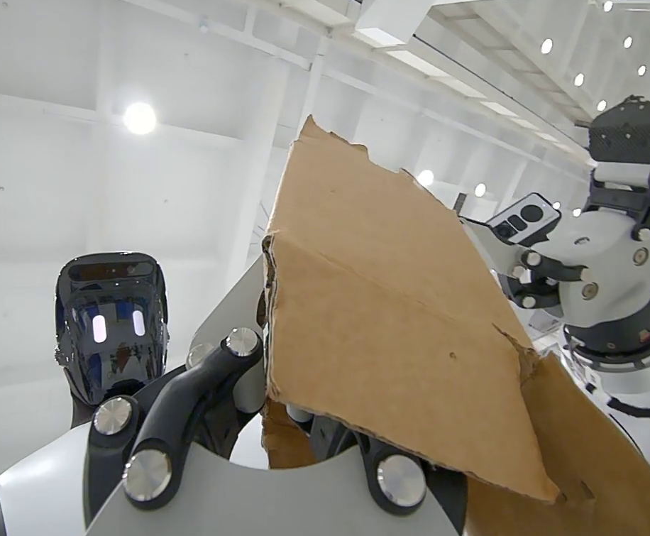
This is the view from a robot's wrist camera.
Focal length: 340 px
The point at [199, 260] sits 13.3 feet from the camera.
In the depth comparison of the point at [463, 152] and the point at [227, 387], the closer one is the point at [227, 387].
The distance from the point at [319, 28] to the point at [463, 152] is 9.8 feet.
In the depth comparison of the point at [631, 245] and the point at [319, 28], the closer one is the point at [631, 245].
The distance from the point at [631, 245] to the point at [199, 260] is 13.9 feet.
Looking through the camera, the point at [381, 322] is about 0.3 feet away.
